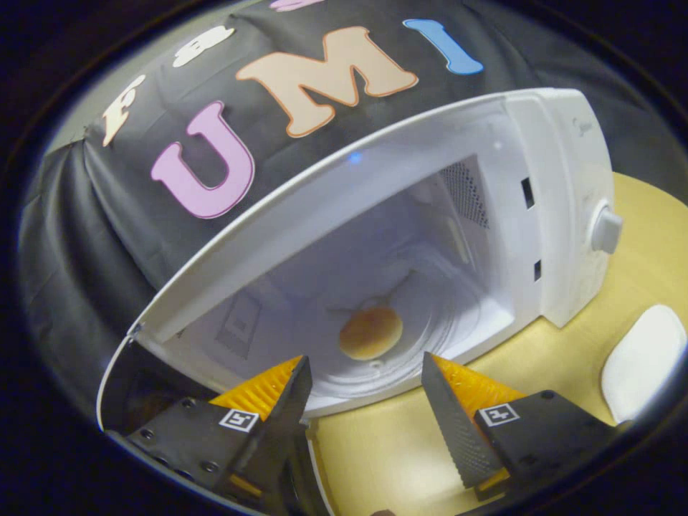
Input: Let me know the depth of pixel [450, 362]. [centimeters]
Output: 11.1 centimeters.
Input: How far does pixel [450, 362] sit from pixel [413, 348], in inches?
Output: 4.6 inches.
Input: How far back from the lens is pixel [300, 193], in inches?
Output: 4.1 inches.
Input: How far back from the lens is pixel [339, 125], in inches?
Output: 16.9 inches.
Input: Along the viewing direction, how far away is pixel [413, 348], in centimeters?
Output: 21.9 centimeters.
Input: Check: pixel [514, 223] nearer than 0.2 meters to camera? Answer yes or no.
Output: Yes.
